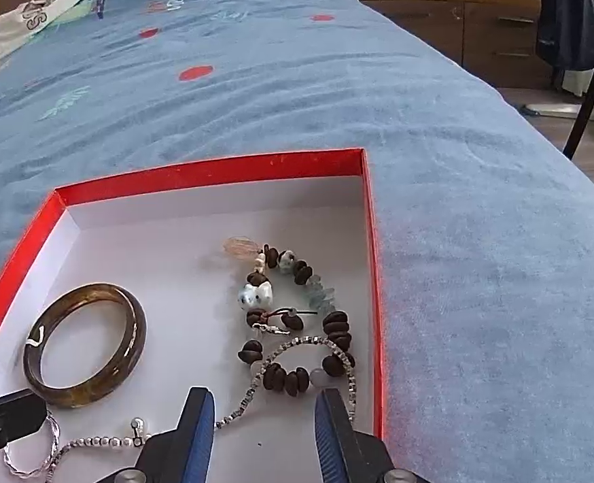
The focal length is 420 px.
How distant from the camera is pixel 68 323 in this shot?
211mm

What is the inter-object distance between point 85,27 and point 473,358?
1.34 meters

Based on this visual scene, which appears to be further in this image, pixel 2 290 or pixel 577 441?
pixel 2 290

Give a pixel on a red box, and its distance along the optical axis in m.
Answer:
(214, 167), 0.234 m

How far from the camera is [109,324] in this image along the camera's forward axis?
20.7cm

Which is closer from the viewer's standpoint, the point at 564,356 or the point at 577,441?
the point at 577,441

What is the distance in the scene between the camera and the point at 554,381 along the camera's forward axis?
0.486 feet

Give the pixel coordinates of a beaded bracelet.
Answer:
(295, 326)

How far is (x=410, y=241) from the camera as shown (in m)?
0.22

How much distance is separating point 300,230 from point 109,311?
0.379 ft

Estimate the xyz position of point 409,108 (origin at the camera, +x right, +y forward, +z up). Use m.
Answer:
(0.096, 0.337, 0.114)

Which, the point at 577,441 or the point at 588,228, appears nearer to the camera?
the point at 577,441

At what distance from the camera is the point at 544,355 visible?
0.520 ft

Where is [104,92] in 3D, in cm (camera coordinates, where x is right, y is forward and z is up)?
(-25.2, 49.6, 20.7)

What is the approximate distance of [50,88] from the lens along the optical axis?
0.58 m

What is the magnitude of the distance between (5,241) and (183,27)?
62.8 centimetres

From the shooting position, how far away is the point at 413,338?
0.18 meters

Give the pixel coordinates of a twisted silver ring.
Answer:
(30, 458)

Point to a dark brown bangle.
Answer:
(86, 346)

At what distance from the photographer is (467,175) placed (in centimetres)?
26.0

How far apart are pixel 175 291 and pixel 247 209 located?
2.58 inches
